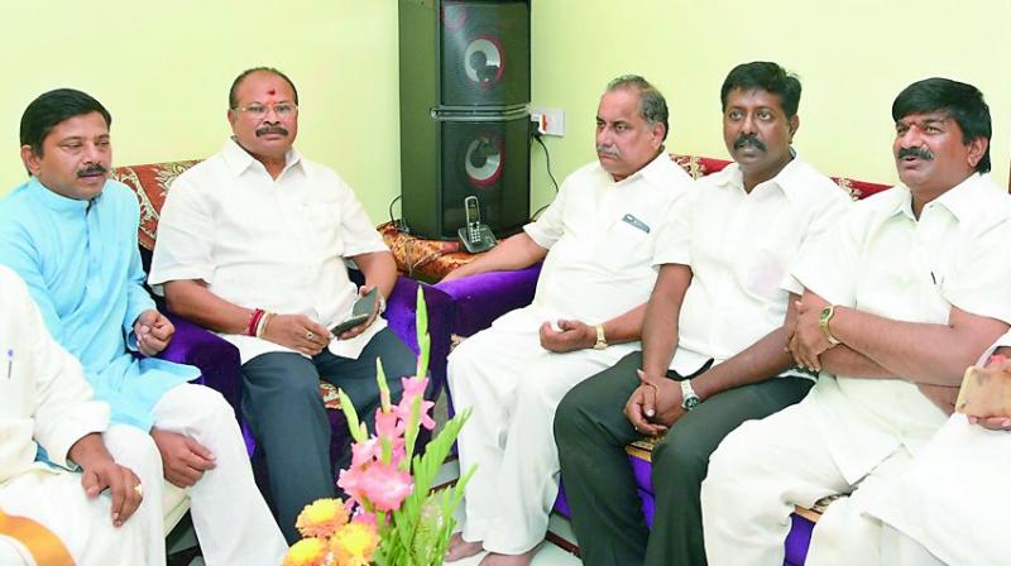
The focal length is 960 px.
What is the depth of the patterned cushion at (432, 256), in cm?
339.1
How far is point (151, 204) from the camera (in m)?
2.783
